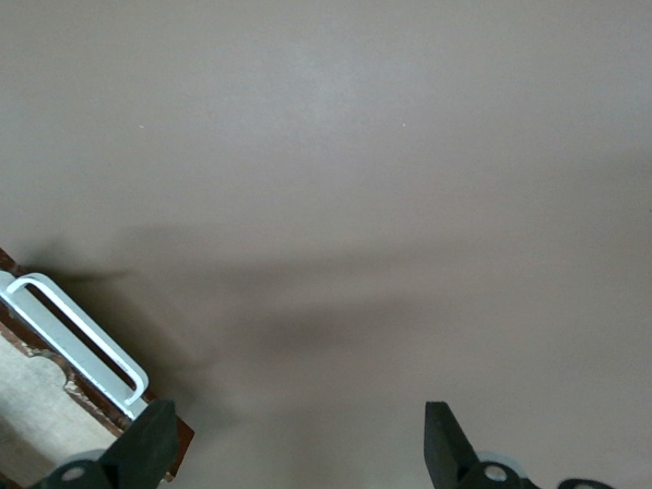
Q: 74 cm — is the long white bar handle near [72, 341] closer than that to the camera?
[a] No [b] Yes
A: b
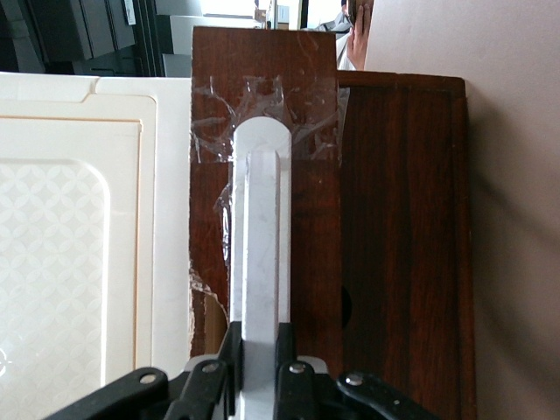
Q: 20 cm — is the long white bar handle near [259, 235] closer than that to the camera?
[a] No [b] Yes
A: b
